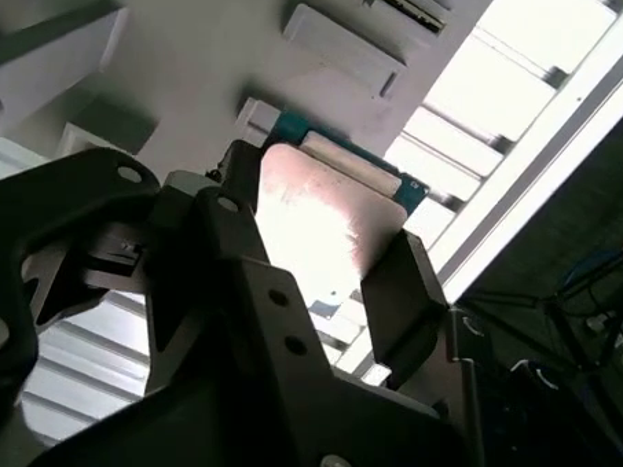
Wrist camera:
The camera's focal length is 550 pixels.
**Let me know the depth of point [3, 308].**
6.7 cm from the camera.

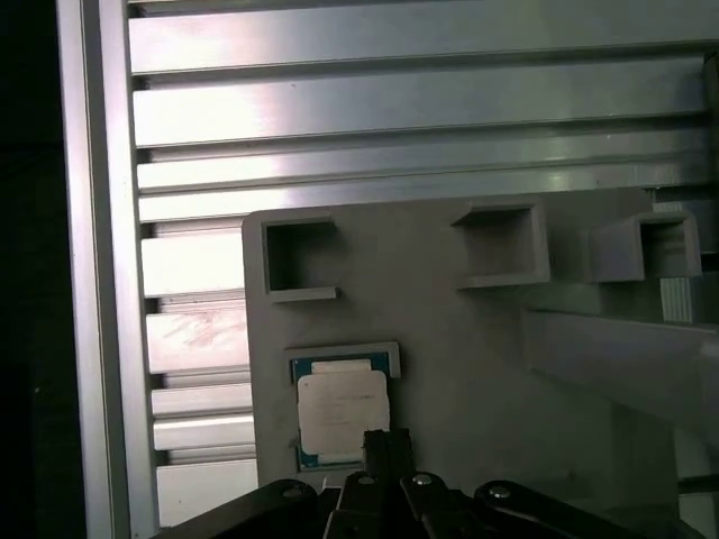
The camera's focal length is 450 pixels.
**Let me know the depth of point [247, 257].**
23.1 cm from the camera.

